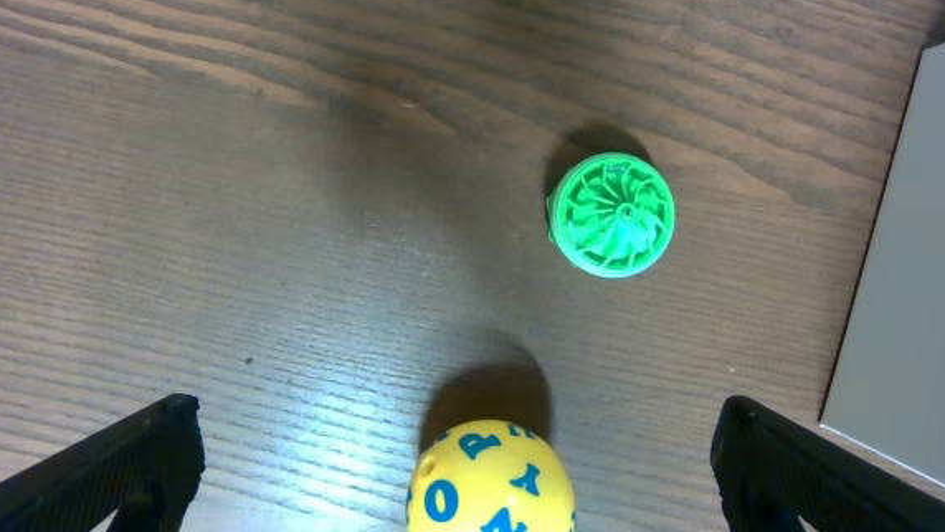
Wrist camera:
The ribbed green ball near (612, 215): how wide? Measure in mm. Answer: About 52 mm.
What's the z-distance of the yellow ball near (491, 479) from the camera? Measure in mm. Answer: About 189 mm.
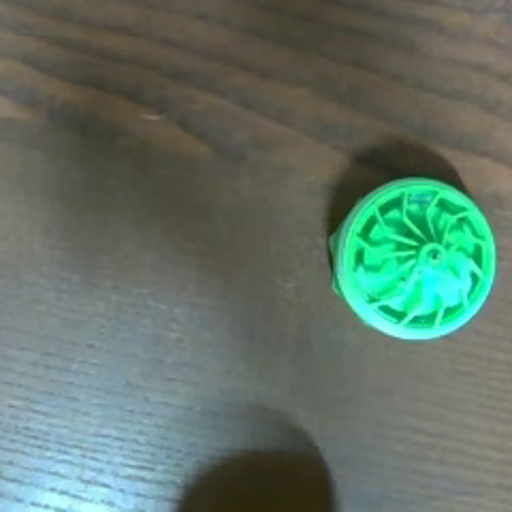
The green round toy: how wide? Measure in mm. Answer: About 52 mm.
What's the z-distance of the green round toy from the camera? Measure in mm. Answer: About 220 mm.
